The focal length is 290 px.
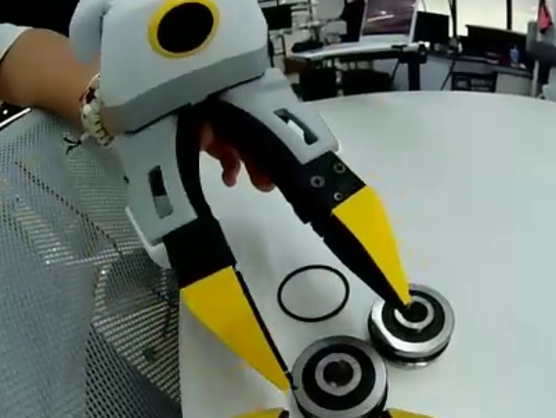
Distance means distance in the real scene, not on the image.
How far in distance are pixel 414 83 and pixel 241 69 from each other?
30.57 inches

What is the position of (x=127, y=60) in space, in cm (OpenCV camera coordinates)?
(-6.0, -6.0, 9.2)

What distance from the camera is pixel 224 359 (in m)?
0.143

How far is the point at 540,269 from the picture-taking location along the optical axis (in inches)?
5.46

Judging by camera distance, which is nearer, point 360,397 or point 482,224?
point 360,397

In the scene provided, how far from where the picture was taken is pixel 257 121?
0.414ft

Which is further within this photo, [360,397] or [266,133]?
[266,133]

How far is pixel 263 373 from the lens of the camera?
3.60 inches

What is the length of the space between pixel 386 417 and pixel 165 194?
0.408 feet

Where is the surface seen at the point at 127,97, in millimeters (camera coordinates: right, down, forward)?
(-61, -46, 100)

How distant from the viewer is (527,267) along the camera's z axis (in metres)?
0.143

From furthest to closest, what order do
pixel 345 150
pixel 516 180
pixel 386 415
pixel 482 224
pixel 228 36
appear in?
1. pixel 345 150
2. pixel 516 180
3. pixel 482 224
4. pixel 228 36
5. pixel 386 415

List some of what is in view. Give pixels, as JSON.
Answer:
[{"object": "loose black rubber ring", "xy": [314, 292]}]

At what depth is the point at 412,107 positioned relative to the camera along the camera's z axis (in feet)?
1.561

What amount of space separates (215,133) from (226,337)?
11.3 centimetres

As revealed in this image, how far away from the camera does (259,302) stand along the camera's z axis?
17.2 cm

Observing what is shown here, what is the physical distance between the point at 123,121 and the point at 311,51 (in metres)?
0.679

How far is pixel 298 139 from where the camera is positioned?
12.2 cm
